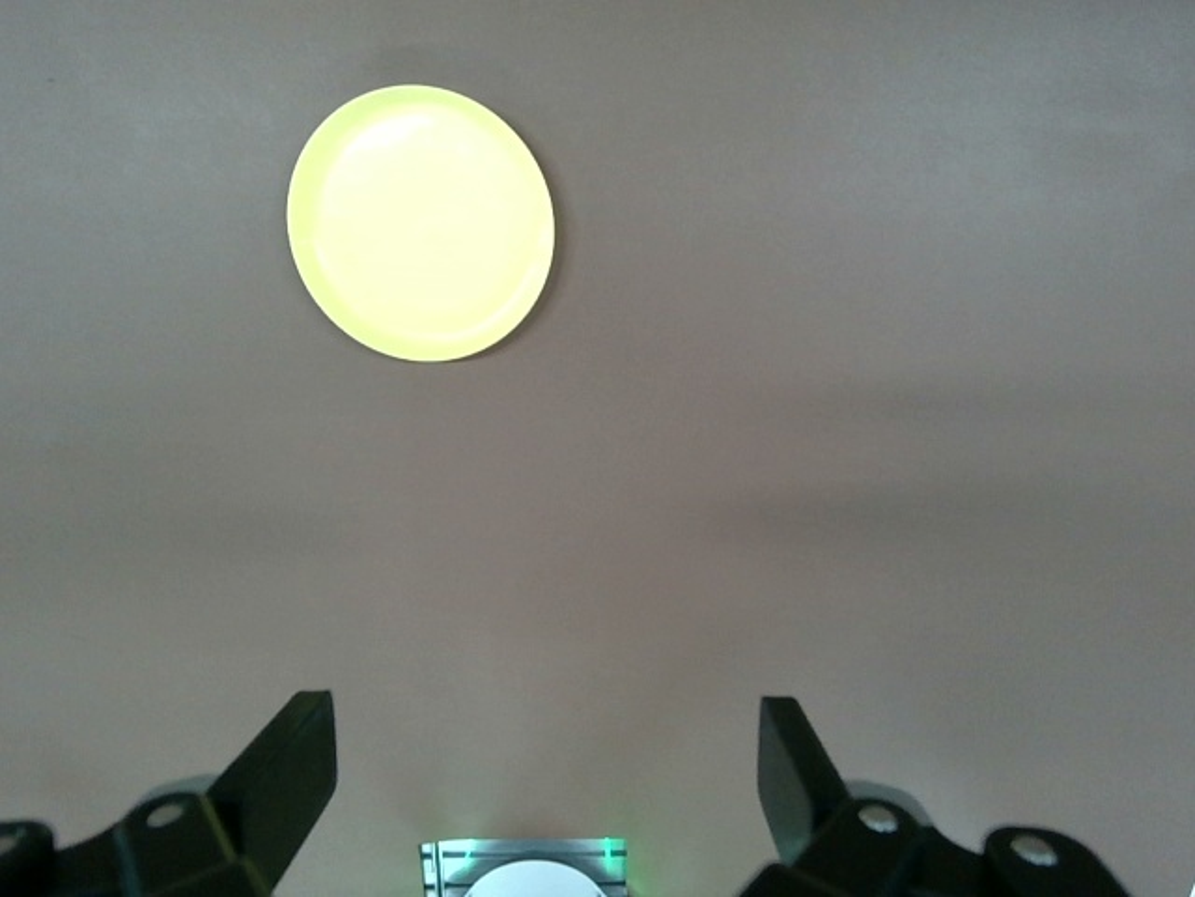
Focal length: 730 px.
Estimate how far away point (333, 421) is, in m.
0.556
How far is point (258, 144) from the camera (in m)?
0.498
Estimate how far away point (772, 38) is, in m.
0.487
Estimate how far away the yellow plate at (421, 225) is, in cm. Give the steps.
True size: about 18.5 cm
Edge pixels: (421, 86), (421, 359)
Size in the image = 359 - 86 = 273 px
Distance from the camera = focal length * true size / size in the image = 730 * 18.5 / 273 = 49.5 cm
